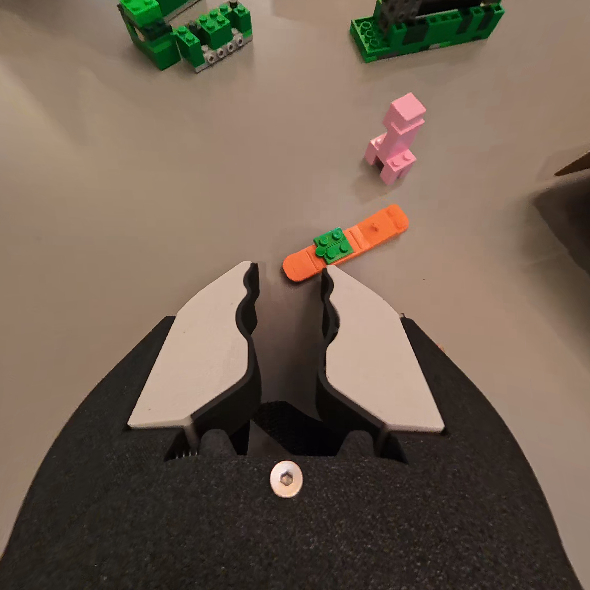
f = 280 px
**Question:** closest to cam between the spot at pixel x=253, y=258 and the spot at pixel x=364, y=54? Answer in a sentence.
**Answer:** That's the spot at pixel x=253, y=258.

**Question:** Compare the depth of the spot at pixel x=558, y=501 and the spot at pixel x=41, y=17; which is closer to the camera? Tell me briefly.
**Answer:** the spot at pixel x=558, y=501

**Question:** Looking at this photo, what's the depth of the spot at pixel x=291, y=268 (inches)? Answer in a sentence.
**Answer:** I'd say 5.8in.

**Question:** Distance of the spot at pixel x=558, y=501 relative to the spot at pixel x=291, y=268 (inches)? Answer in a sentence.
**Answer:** I get 6.6in.

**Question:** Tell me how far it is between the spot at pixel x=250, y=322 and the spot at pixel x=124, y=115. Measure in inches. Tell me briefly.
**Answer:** Around 6.4in, point to point.

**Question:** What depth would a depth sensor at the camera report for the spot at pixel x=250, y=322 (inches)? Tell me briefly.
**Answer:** 4.2in, roughly.

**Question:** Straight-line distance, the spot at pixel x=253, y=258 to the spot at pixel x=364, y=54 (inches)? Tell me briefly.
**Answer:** Looks like 6.4in.

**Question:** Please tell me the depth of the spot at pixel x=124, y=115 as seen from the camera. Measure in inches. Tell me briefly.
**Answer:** Looks like 6.6in.

